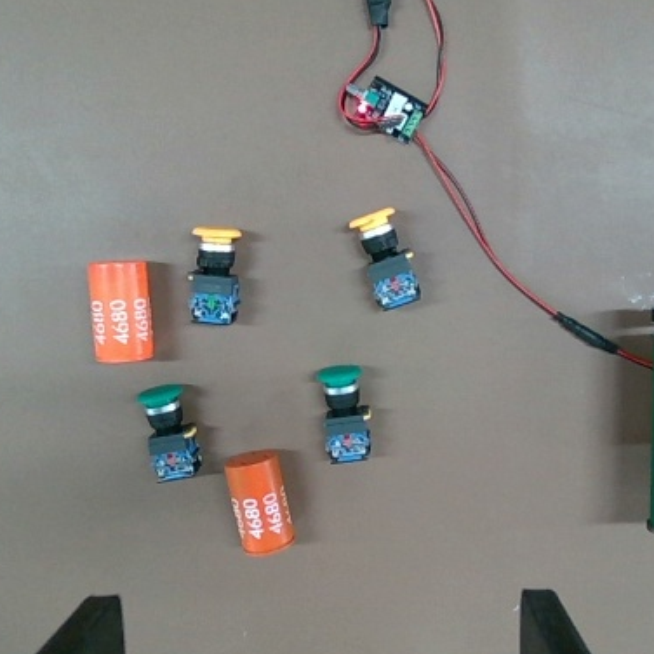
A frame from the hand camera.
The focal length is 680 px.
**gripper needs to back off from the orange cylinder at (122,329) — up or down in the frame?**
down

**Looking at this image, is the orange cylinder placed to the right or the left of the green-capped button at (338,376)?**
left

